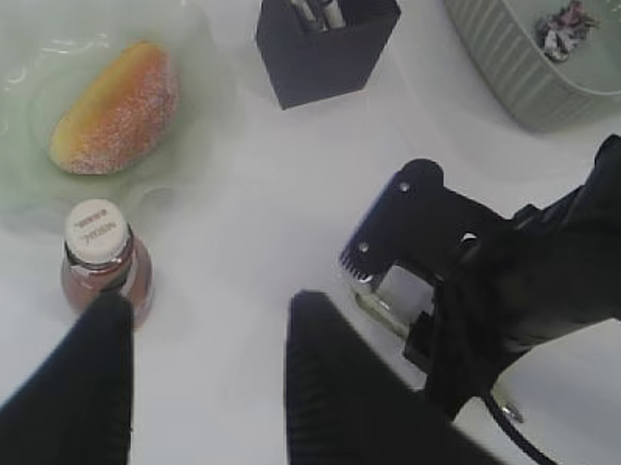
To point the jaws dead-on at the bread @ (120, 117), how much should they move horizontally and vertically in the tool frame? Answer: left 5.8 cm, down 10.0 cm
